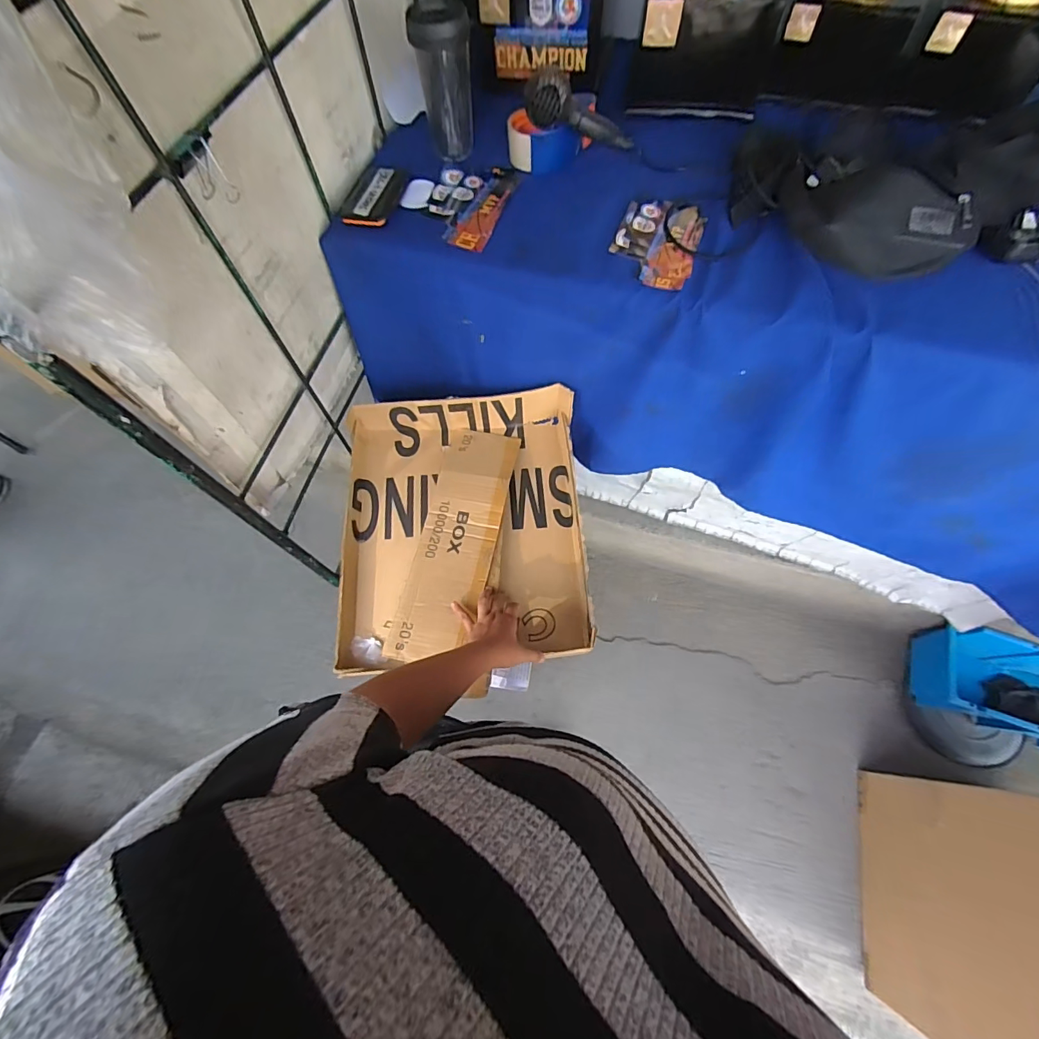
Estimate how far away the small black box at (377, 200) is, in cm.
70.2
